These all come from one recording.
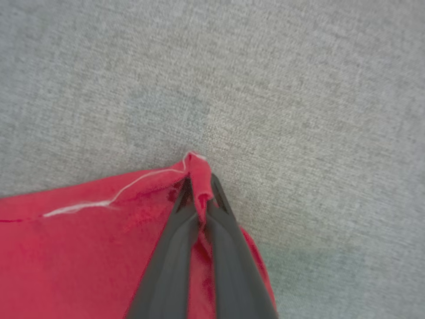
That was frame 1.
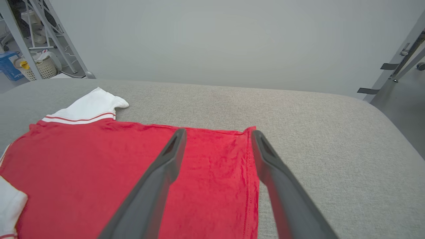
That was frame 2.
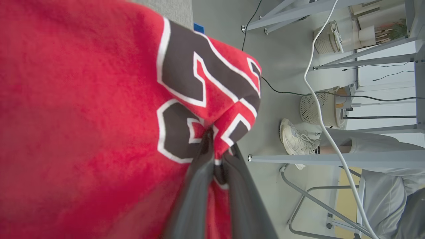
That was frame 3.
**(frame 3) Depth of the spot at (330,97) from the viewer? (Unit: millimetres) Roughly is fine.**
809 mm.

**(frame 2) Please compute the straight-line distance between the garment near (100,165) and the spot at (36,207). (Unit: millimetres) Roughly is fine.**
86 mm.

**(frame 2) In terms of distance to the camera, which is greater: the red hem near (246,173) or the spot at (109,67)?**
The spot at (109,67).

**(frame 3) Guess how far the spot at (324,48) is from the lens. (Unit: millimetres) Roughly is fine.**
1041 mm.

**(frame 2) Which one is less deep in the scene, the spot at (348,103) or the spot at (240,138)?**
The spot at (240,138).

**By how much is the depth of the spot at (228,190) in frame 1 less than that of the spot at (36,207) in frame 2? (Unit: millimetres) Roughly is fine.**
104 mm.

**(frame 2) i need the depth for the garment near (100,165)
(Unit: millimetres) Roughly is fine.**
234 mm.

